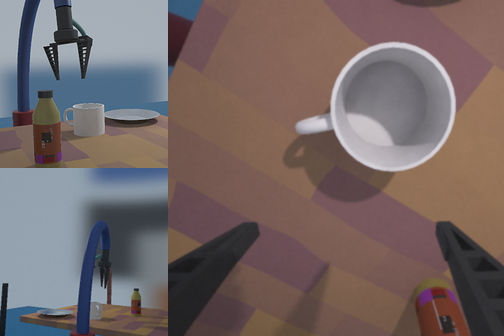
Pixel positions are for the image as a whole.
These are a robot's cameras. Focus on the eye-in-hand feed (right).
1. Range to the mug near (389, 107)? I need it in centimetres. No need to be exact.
Depth: 23 cm.
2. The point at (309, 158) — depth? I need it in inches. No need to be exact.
11 in.
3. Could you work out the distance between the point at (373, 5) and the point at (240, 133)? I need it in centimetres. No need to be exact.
Around 18 cm, point to point.
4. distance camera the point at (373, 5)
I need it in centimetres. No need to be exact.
Close to 21 cm.
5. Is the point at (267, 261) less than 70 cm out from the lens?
Yes.
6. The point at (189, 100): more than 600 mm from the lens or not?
No.
